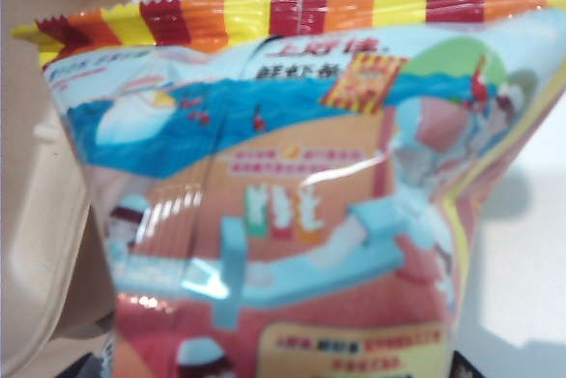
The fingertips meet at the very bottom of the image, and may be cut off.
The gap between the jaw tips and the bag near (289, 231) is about 45 millimetres.
